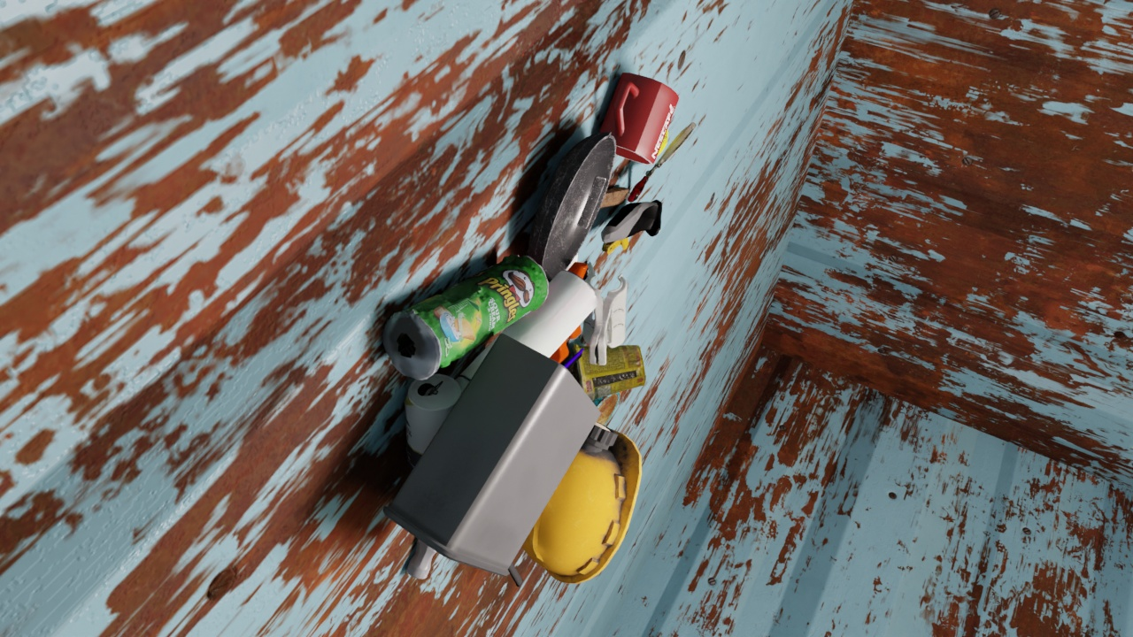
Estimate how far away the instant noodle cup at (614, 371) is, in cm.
132.3
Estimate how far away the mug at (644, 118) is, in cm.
108.3
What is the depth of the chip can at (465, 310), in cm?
87.3
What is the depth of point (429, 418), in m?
0.87
